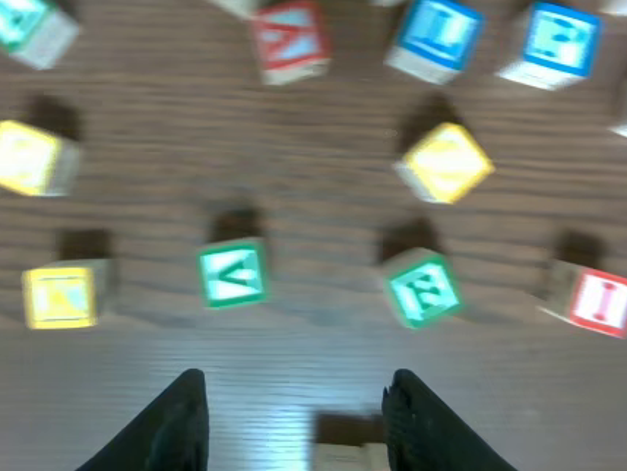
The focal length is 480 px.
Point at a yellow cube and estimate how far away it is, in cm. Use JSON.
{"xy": [446, 164], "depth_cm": 23.3}
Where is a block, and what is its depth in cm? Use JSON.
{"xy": [15, 15], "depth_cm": 22.5}
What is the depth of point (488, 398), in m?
0.273
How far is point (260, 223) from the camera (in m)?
0.264
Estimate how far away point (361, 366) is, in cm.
27.1
